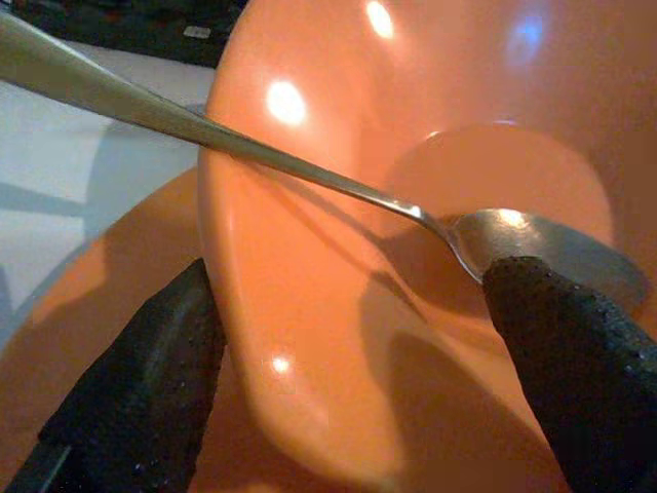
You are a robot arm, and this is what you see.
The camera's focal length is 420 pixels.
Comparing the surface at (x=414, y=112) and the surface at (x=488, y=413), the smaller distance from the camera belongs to the surface at (x=488, y=413).
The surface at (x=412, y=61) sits 147 millimetres from the camera.
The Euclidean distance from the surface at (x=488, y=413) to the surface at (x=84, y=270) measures 125 millimetres.
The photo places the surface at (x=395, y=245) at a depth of 124 millimetres.
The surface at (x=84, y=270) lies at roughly 133 millimetres from the camera.
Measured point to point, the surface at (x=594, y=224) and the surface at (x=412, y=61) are 85 millimetres apart.
